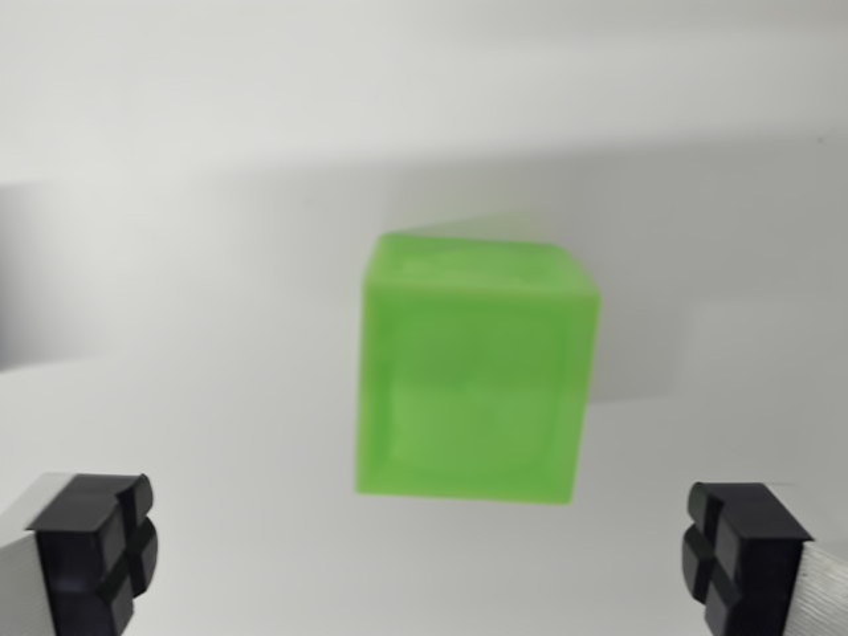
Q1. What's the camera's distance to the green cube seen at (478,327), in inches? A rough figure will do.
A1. 6 in

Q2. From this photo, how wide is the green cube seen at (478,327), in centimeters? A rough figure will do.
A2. 5 cm

